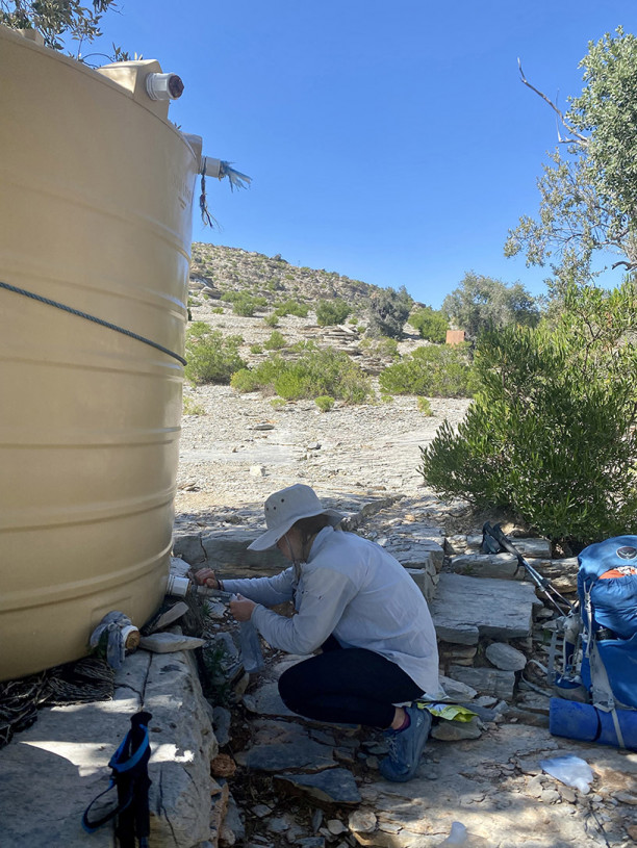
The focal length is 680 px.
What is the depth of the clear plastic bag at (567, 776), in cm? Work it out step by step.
Opposite edges: (541, 761), (591, 787)
Actual span ~ 25.0 cm
Span in pixels = sqrt((591 - 541)**2 + (787 - 761)**2) = 56 px
Distance = focal length * actual span / span in pixels = 680 * 25.0 / 56 = 303.6 cm
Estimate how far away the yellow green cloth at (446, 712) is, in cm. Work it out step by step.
Opposite edges: (418, 707), (477, 713)
Actual span ~ 28.9 cm
Span in pixels = sqrt((477 - 418)**2 + (713 - 707)**2) = 59 px
Distance = focal length * actual span / span in pixels = 680 * 28.9 / 59 = 333.1 cm
